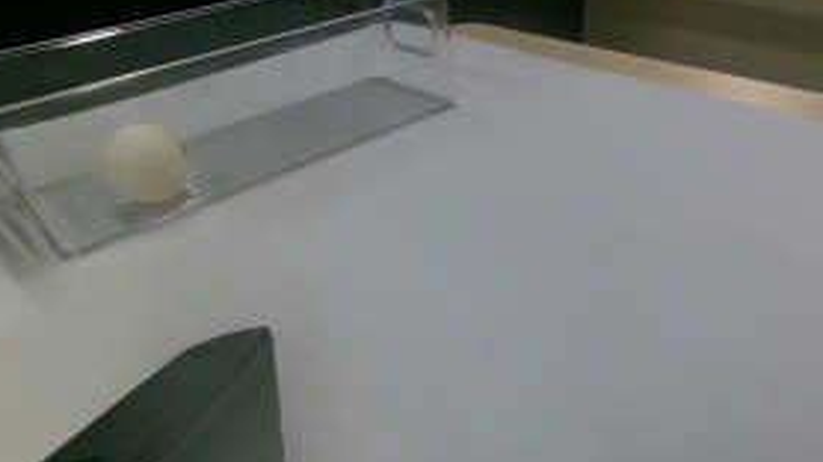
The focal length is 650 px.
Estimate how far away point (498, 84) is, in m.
0.461
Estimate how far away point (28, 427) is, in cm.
22.1
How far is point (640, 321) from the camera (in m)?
0.244
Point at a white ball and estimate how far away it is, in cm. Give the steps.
Location: (146, 161)
Edge pixels: (115, 133), (176, 193)
Span in the image = √((176 - 115)² + (193 - 133)²) = 86 px
Actual span ≈ 3.9 cm
Depth = focal length × actual span / span in the image = 650 × 3.9 / 86 = 29.5 cm
